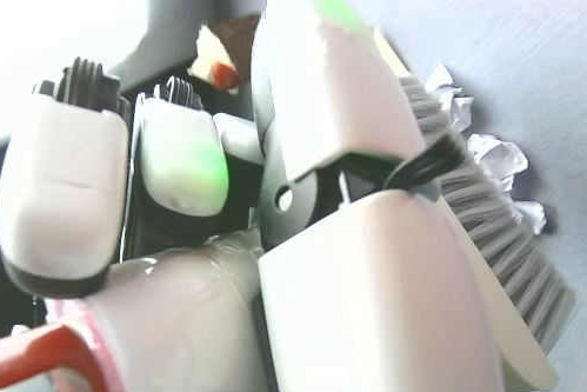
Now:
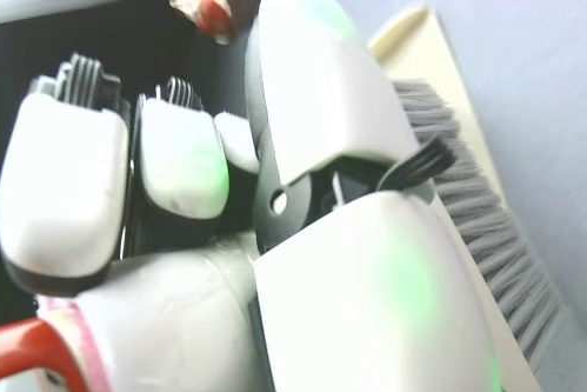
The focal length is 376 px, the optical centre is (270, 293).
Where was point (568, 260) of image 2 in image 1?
[545, 210]
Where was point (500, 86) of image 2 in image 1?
[454, 80]
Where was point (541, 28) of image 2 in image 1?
[471, 30]
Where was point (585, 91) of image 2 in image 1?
[515, 70]
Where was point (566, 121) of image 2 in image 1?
[509, 97]
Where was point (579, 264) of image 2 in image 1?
[554, 211]
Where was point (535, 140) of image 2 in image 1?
[491, 117]
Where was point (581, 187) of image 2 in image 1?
[536, 146]
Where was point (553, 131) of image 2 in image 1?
[502, 106]
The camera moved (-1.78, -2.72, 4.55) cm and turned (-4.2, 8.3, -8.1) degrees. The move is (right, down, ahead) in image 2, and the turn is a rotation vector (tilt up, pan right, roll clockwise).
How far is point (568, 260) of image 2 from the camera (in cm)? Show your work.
In image 1: (545, 210)
Lens distortion: too large to triangulate
Depth: about 18.7 cm
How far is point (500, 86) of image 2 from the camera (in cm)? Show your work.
In image 1: (454, 80)
Lens distortion: too large to triangulate
Depth: about 18.0 cm
